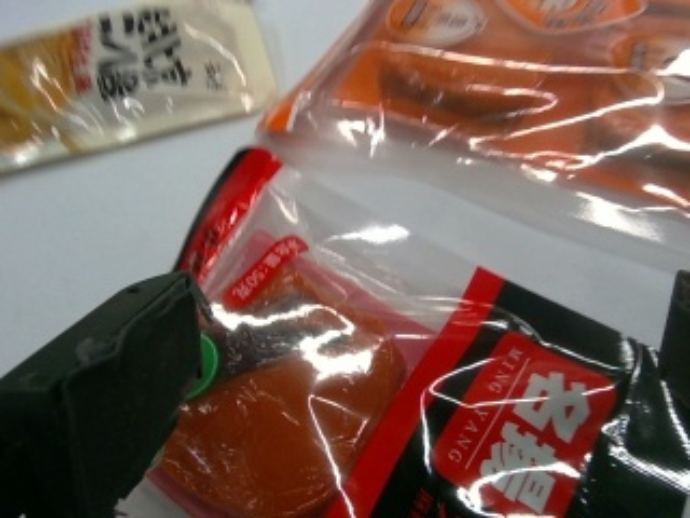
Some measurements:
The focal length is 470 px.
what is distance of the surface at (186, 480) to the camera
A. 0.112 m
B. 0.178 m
A.
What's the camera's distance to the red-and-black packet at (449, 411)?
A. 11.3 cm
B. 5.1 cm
A.
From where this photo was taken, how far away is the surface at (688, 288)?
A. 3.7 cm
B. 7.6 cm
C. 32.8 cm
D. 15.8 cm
B.
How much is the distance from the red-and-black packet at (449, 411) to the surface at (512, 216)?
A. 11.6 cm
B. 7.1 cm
B.
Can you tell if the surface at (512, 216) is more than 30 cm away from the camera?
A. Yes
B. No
B.
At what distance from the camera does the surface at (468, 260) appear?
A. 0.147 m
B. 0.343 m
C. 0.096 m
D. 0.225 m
A.
